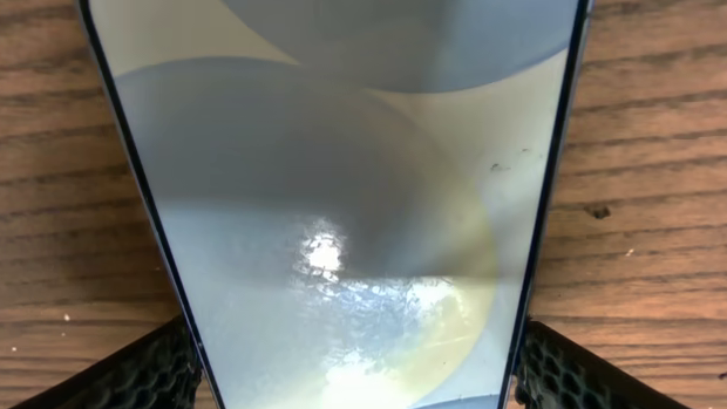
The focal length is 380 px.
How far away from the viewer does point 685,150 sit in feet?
0.251

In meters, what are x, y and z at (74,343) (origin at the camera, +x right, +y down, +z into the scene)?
(-0.074, 0.036, 0.097)

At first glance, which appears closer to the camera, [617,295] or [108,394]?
[108,394]

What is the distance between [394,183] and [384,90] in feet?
0.057

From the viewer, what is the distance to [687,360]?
0.107 m

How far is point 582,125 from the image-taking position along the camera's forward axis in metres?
0.073

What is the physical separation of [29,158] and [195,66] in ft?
0.133

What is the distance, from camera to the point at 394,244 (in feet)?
0.257

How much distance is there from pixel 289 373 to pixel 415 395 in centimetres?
3.3

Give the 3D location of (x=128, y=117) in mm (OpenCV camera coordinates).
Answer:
(-42, -15, 67)

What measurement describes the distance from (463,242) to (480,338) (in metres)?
0.027

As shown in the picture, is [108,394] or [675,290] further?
[675,290]

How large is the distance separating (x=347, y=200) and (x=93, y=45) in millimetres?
51

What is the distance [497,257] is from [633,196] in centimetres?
3.2

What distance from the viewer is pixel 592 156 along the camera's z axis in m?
0.076

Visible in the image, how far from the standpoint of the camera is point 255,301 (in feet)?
0.277

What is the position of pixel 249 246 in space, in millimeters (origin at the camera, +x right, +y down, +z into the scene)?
(-23, 9, 78)

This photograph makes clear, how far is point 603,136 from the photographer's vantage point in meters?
0.075

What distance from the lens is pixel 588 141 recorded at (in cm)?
7.5

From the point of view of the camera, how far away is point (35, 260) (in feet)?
0.276
